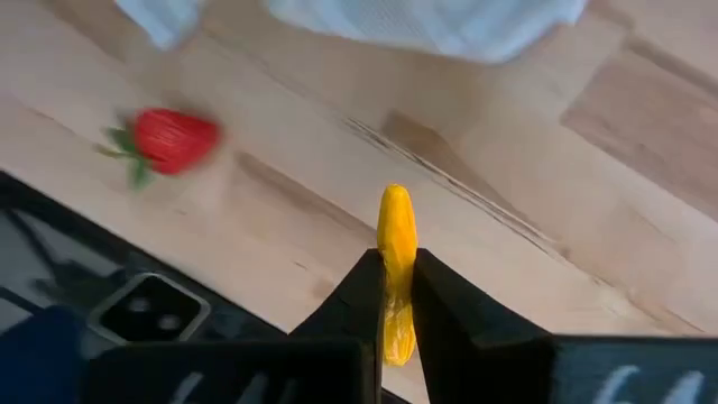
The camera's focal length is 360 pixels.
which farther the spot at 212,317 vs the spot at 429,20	spot at 212,317
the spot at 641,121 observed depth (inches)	5.8
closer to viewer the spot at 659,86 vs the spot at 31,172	spot at 659,86
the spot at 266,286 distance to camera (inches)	8.5
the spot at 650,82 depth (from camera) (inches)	5.6
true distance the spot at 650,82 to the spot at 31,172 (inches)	12.5
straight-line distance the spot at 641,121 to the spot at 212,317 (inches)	9.3
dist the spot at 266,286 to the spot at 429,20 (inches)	6.5
